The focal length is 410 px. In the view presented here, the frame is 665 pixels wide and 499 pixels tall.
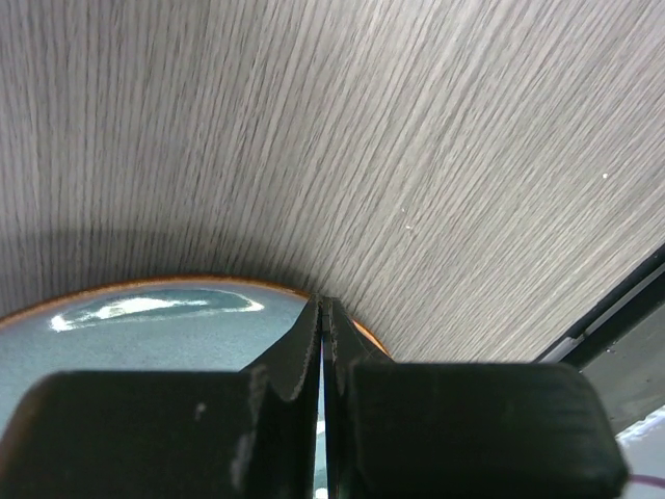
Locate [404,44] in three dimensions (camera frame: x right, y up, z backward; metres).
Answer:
(0.019, 0.055, -0.107)

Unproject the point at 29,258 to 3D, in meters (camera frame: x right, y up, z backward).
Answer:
(-0.099, -0.002, -0.131)

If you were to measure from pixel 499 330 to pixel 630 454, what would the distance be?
0.280m

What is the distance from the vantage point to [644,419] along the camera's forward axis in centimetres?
30.8

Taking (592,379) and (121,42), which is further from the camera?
(592,379)

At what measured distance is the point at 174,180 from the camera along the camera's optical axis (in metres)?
0.122

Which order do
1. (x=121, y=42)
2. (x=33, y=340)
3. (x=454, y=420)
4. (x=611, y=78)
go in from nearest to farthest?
1. (x=454, y=420)
2. (x=121, y=42)
3. (x=611, y=78)
4. (x=33, y=340)

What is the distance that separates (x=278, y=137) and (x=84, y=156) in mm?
54

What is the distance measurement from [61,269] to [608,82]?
18.5 cm

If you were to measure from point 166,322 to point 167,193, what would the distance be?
5.4 cm

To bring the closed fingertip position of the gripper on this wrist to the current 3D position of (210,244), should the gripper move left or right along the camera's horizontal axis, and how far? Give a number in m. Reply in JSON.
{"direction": "left", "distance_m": 0.039}

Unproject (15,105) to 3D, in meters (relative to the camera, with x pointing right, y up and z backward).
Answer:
(-0.080, 0.037, -0.101)

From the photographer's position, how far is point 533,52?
113 mm

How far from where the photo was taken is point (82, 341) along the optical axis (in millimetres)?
150

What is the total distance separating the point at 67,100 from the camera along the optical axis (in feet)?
0.335

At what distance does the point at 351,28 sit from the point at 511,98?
5.4 centimetres

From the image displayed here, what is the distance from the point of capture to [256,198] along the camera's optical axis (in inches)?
5.12

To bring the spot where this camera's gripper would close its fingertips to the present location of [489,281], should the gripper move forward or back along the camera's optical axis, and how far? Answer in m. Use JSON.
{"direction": "forward", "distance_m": 0.027}

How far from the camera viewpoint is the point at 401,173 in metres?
0.133

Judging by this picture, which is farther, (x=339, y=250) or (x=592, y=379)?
(x=592, y=379)

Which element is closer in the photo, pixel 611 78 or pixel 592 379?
pixel 611 78

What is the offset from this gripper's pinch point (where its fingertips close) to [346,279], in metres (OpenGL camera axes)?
(0.008, 0.008, -0.011)

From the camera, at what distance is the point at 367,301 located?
0.563 feet

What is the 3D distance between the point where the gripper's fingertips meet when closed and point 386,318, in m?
0.043

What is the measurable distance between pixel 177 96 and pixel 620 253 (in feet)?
0.615

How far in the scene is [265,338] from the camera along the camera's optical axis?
0.547 feet

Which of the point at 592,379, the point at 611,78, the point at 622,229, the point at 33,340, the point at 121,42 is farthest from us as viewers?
the point at 592,379
